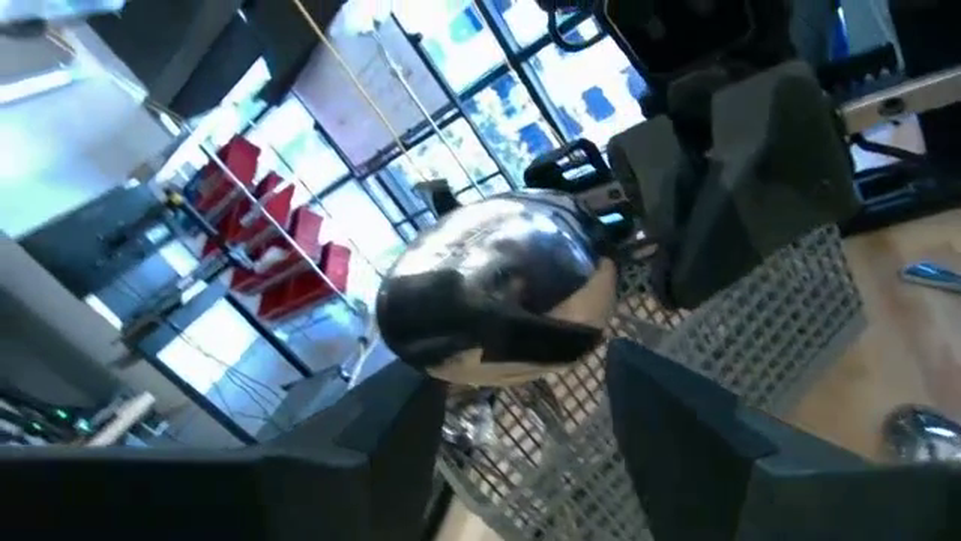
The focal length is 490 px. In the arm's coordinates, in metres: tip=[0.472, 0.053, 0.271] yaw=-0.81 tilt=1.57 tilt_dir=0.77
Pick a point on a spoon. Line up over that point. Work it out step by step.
Spoon: pixel (496, 293)
Spot straight below the gripper: (530, 360)
Error right in the picture ≈ 0.006 m (measured parallel to the ground, though from here the point appears left of the landing spot)
Error up in the picture ≈ -0.015 m (measured parallel to the ground, though from here the point appears above the landing spot)
Picture right, in the arm's axes = (cos(yaw), sin(yaw)) = (cos(-0.81), sin(-0.81)) = (0.689, -0.724)
Picture up, in the arm's axes = (-sin(yaw), cos(yaw)) = (0.724, 0.689)
Move = error right × picture right + error up × picture up = 0.006 × (0.689, -0.724) + (-0.015) × (0.724, 0.689) = (-0.007, -0.015) m
Goal = tip + move = (0.472, 0.053) + (-0.007, -0.015) = (0.465, 0.038) m
Distance to move = √((-0.007)² + (-0.015)²) = 0.017 m
Lined up already (within 0.02 m)? 0.017 < 0.02, so yes
